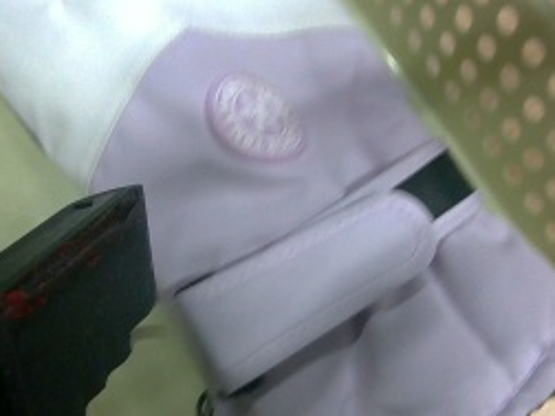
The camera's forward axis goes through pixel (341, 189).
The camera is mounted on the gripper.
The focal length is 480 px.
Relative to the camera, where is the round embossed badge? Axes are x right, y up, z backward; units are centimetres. (-2.5, 1.9, -13.5)
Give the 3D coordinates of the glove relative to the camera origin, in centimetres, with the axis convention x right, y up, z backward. (1.2, -3.7, -13.4)
